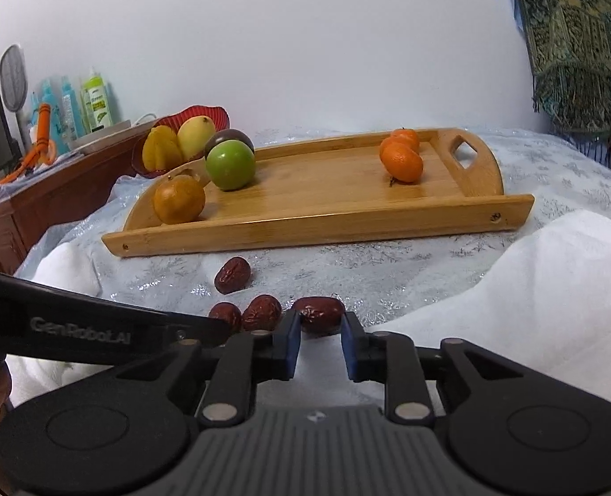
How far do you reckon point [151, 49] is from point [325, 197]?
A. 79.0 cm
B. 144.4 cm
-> A
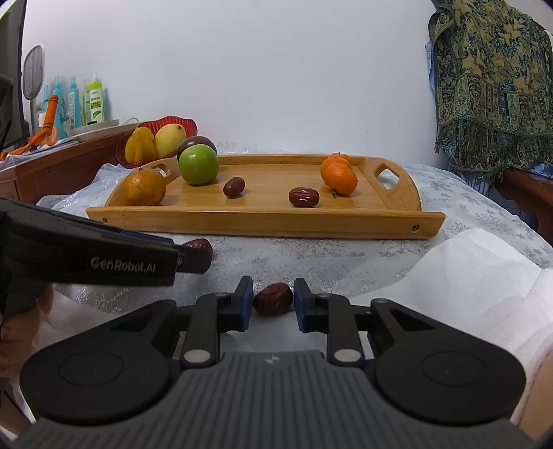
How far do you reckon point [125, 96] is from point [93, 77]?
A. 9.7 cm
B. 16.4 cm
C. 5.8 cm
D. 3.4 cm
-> B
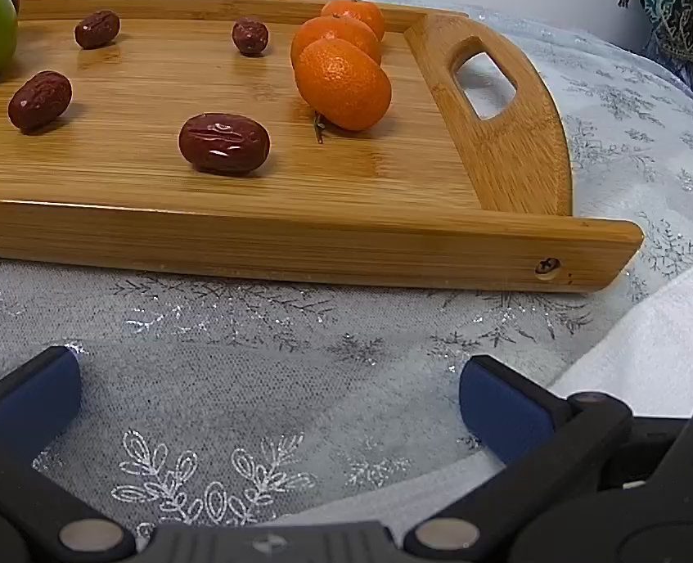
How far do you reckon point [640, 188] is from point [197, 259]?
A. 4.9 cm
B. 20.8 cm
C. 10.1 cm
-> B
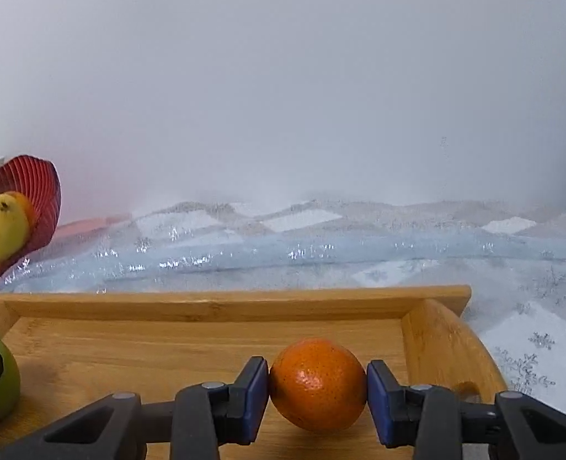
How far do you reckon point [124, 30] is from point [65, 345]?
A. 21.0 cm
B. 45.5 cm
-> B
